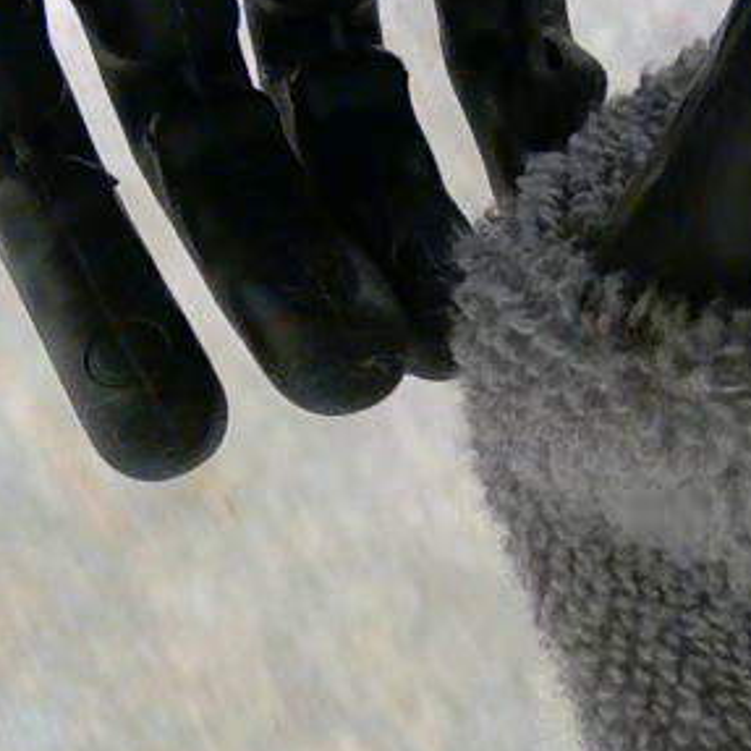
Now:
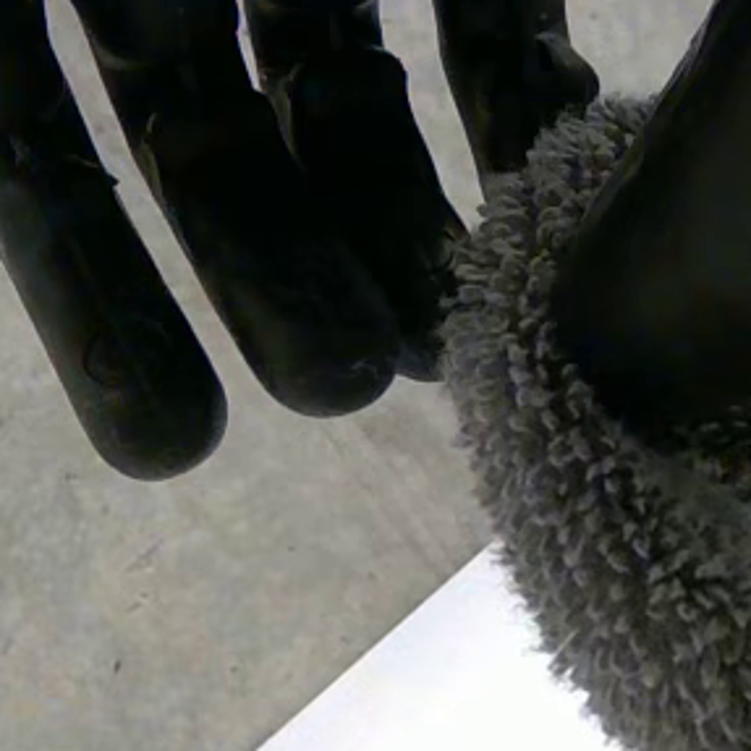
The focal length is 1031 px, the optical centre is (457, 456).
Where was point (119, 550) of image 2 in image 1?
[570, 741]
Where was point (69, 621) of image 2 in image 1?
out of view
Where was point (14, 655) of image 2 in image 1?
out of view
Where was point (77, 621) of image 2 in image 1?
out of view
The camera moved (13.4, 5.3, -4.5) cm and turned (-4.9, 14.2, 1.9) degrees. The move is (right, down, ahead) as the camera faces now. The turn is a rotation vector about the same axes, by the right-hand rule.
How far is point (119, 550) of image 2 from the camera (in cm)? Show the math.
Same point in image 1: (570, 741)
Lens distortion: small
With the camera's turn undone = (570, 741) rotated by (4.9, -14.2, -1.9) degrees = (321, 649)
Parallax in x = 321 - 119 = 202 px
Pixels from centre = 321 - 457 = -136 px
Depth = (focal length * move right - pixels from centre * move ahead) / parallax = (1031 * 13.4 - (-136) * (-4.5)) / 202 = (13815.4 - 612) / 202 = 13203.4 / 202 = 65.4 cm
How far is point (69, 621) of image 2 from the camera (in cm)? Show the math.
Same point in image 1: out of view, so can't triangulate
Estimated depth ~ 63.1 cm
